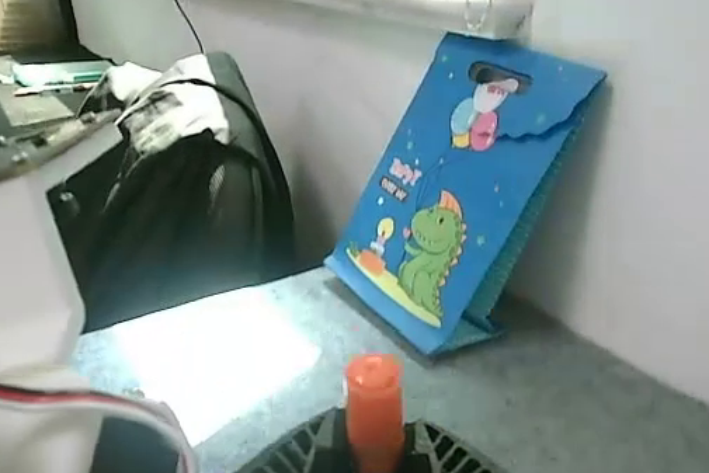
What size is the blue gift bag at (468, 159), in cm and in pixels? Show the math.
Actual span: about 26.7 cm
Edge pixels: (395, 330), (518, 45)
Span in pixels = sqrt((518 - 395)^2 + (330 - 45)^2) = 310 px
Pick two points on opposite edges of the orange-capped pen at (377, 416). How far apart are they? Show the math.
Actual span: about 1.1 cm
Edge pixels: (345, 417), (401, 416)
Span in pixels = sqrt((401 - 345)^2 + (417 - 416)^2) = 56 px
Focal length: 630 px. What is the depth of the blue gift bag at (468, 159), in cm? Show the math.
Depth = focal length * actual span / span in pixels = 630 * 26.7 / 310 = 54.3 cm
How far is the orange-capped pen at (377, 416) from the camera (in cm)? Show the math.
Depth = focal length * actual span / span in pixels = 630 * 1.1 / 56 = 12.4 cm
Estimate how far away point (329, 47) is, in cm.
79.6
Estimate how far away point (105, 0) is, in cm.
149.9
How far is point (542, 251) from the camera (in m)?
0.591
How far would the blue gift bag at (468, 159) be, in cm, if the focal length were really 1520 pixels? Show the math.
Depth = focal length * actual span / span in pixels = 1520 * 26.7 / 310 = 130.9 cm
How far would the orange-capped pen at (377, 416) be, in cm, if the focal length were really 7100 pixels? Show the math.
Depth = focal length * actual span / span in pixels = 7100 * 1.1 / 56 = 139.5 cm
